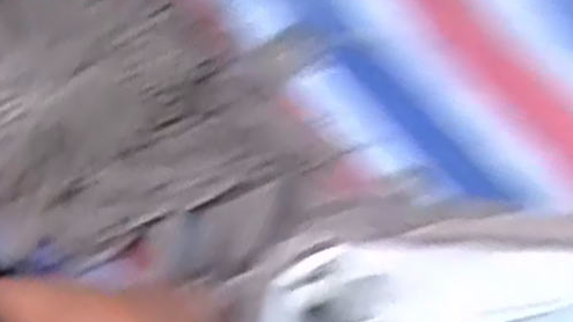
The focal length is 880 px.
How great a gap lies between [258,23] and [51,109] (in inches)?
12.03

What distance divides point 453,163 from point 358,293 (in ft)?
1.64

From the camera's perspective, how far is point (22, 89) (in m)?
0.72

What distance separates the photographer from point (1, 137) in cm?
74.8

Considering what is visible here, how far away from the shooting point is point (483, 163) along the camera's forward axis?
952mm

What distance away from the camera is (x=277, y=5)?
97.2 centimetres

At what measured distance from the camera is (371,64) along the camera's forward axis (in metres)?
0.97

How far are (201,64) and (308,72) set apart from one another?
6.27 inches

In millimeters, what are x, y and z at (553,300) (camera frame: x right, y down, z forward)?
(127, 68, 453)

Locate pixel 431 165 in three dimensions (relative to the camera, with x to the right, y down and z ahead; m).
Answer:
(0.149, 0.005, 0.968)

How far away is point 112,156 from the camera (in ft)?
2.59

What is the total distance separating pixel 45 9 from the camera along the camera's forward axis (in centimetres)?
81.9

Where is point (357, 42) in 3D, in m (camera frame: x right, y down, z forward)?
(0.072, -0.126, 0.973)

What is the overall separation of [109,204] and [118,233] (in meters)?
0.03

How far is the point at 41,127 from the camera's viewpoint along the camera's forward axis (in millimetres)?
741

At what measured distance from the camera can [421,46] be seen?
96.5 centimetres
